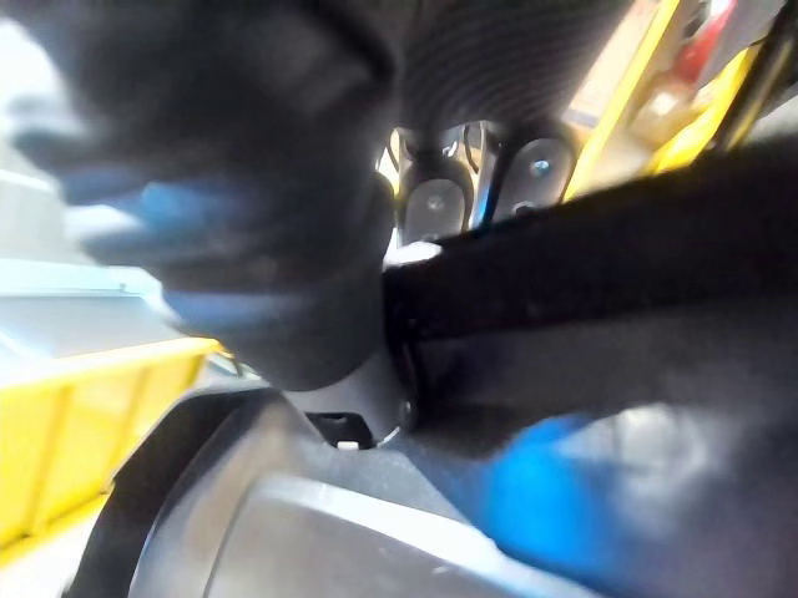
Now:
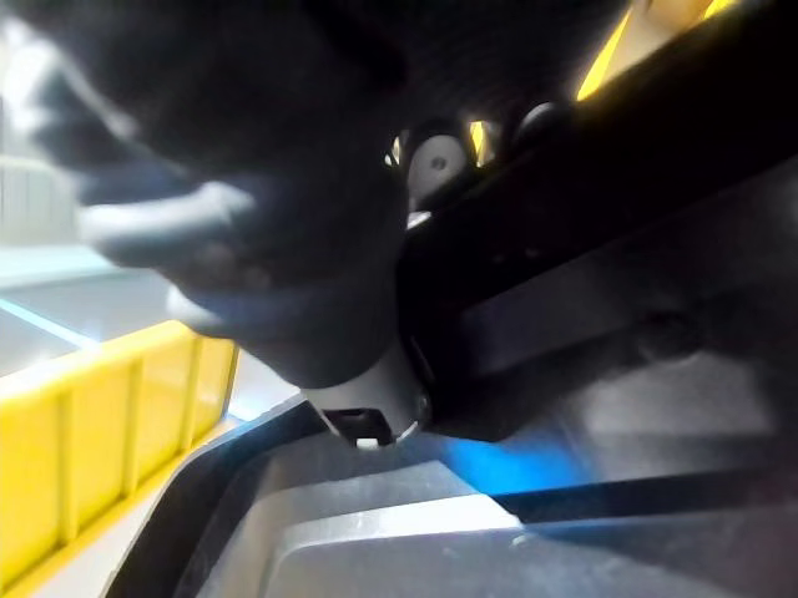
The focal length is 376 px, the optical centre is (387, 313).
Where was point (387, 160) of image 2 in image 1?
on the gripper
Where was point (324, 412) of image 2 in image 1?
on the gripper
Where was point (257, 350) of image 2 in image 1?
on the gripper
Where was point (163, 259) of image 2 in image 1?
on the gripper
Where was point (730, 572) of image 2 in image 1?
out of view
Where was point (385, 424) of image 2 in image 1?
on the gripper
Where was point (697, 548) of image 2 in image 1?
out of view
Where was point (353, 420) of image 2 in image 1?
on the gripper
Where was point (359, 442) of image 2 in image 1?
on the gripper
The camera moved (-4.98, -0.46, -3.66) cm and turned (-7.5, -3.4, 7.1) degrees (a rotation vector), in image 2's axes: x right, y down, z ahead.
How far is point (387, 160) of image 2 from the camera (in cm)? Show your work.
Same point in image 1: it moves with the camera, so can't triangulate
Depth by eye ≈ 5.1 cm
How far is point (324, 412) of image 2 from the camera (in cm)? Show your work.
Same point in image 1: it moves with the camera, so can't triangulate
Depth by eye ≈ 8.9 cm
